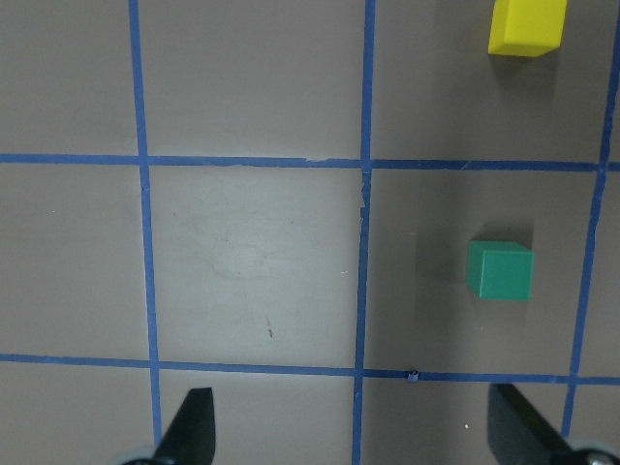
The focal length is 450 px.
Query: Could a parallel gripper set to 1.1 in close around the block at pixel (500, 266)? True or false?
Result: False.
